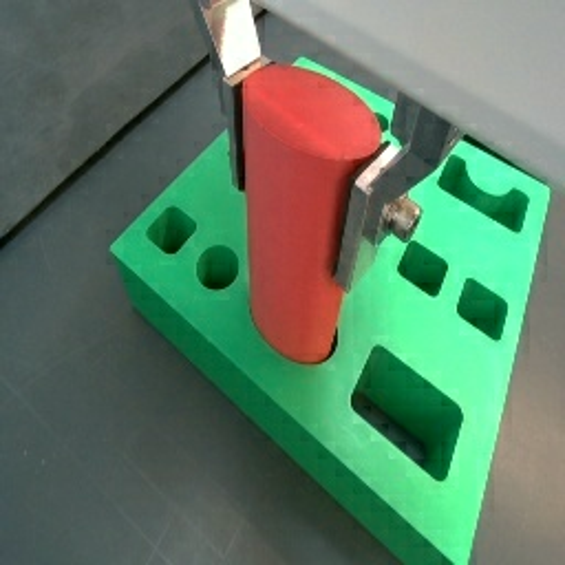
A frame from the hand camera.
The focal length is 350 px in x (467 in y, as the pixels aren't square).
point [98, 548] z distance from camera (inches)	7
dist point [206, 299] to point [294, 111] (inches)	4
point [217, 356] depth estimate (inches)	8
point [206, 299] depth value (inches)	8
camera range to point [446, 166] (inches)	11
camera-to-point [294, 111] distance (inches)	5
